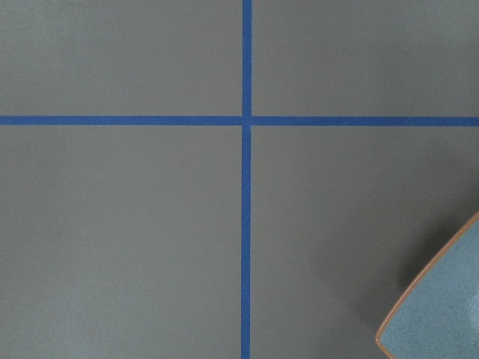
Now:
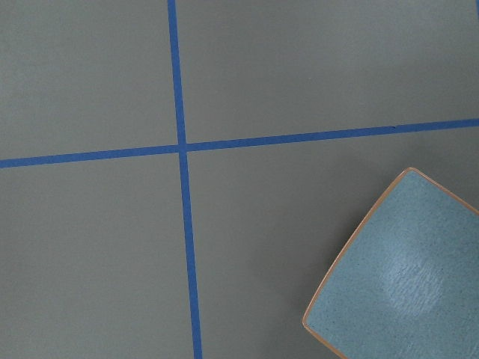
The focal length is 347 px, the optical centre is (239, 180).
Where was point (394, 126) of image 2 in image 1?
out of view
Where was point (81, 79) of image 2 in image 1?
[136, 28]
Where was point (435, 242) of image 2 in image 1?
out of view
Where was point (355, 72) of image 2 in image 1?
[462, 47]
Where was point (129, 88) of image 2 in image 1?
[191, 44]
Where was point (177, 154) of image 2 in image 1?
[239, 127]
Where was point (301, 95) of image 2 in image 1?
[394, 70]
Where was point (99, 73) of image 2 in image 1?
[156, 22]
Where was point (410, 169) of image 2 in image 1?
out of view
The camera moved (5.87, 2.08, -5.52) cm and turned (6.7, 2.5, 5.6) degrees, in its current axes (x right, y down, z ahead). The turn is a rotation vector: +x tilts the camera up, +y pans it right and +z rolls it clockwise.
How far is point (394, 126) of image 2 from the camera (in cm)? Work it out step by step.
Match in image 1: out of view, so can't triangulate
Depth by eye ≈ 44.0 cm
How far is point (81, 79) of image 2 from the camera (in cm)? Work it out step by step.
Match in image 1: (136, 28)
Lens distortion: small
With the camera's turn undone = (136, 28) rotated by (-6.7, -2.5, -5.6) degrees = (112, 83)
Parallax in x = 112 − 81 = 31 px
Pixels from centre = 112 − 239 = -127 px
Depth = (focal length × move right − pixels from centre × move ahead) / parallax = (347 × 5.87 − (-127) × (-5.52)) / 31 = (2036.89 − 701.04) / 31 = 1335.85 / 31 = 43.1 cm
